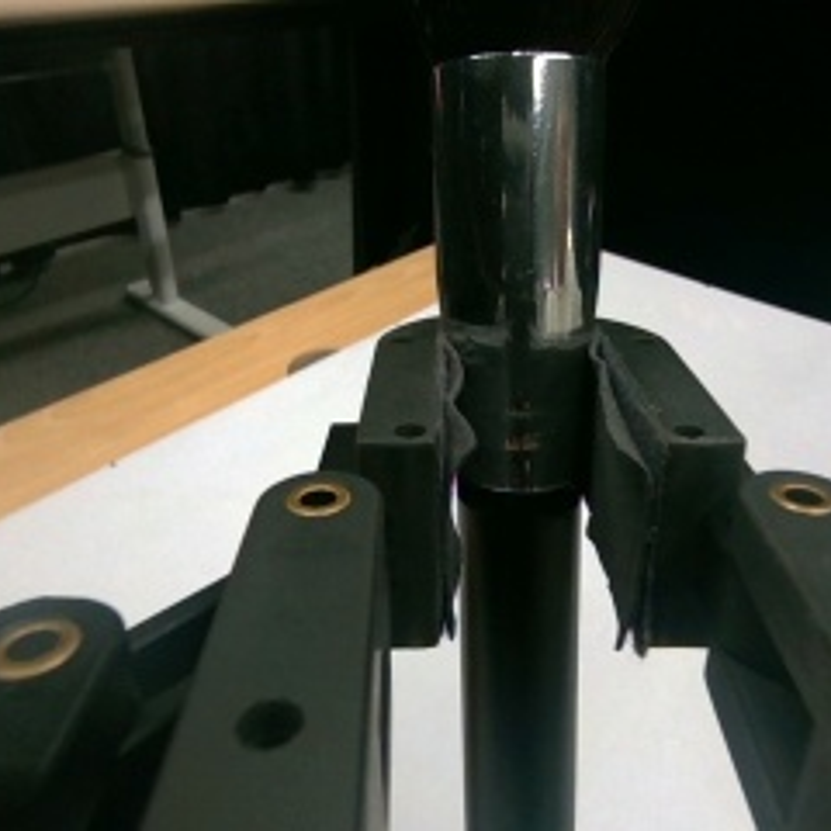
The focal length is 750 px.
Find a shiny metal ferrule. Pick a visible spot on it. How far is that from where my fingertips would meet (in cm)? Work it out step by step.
Where the fingertips would meet: at (497, 383), depth ≈ 10.8 cm
Shiny metal ferrule: at (517, 98), depth ≈ 8.6 cm
Ahead = object depth − fingertip depth = 8.6 − 10.8 = -2.2 cm
Right of the fingertips ≈ 0.1 cm
Down from the fingertips ≈ -3.2 cm
Total distance = √(ahead² + right² + down²) = √((-2.2)² + 0.1² + (-3.2)²) = 3.9 cm
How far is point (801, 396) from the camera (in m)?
0.445
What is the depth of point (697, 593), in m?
0.074
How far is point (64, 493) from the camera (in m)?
0.343
